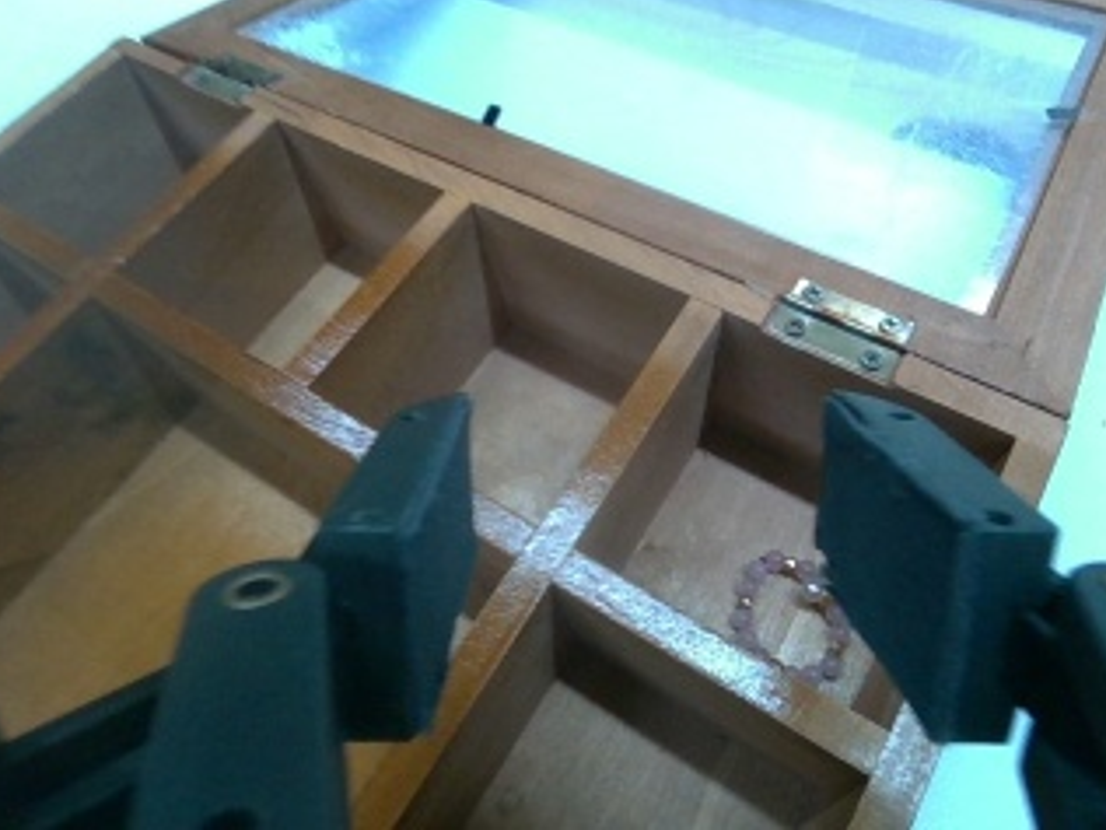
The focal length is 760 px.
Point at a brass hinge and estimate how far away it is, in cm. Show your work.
Location: (831, 327)
Endpoints: (777, 303), (900, 353)
Span in pixels = sqrt((900 - 777)^2 + (353 - 303)^2) = 133 px
True span: about 2.5 cm
Distance from the camera = focal length * true span / span in pixels = 760 * 2.5 / 133 = 14.3 cm
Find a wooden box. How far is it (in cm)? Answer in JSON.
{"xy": [222, 264], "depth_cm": 19.8}
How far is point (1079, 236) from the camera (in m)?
0.161
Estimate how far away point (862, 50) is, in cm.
25.8
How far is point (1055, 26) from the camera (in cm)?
24.4
